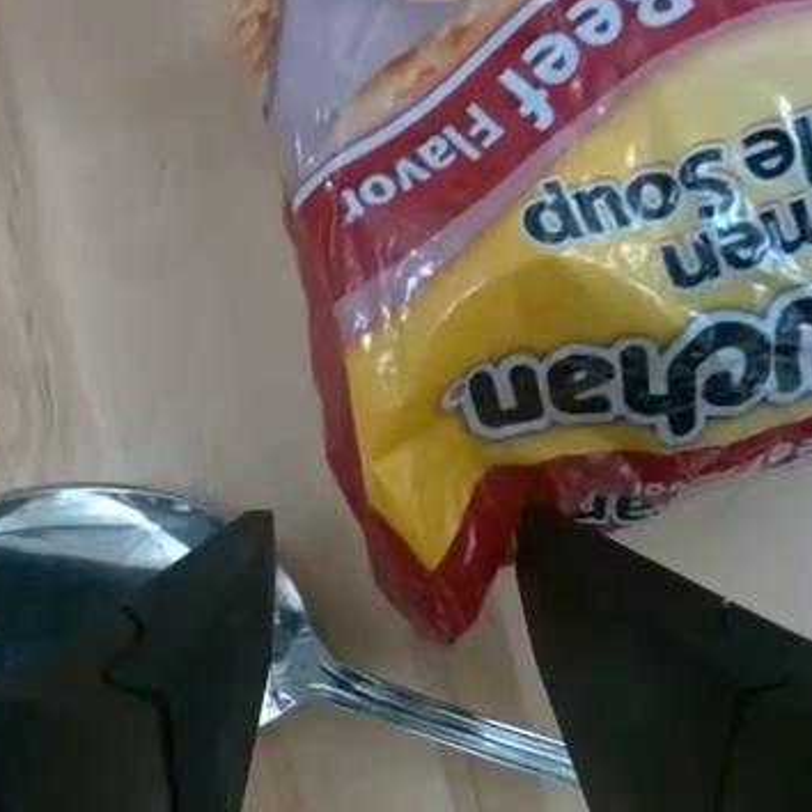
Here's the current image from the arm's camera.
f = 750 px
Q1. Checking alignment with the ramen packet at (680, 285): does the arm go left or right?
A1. It's right for the ramen packet at (680, 285).

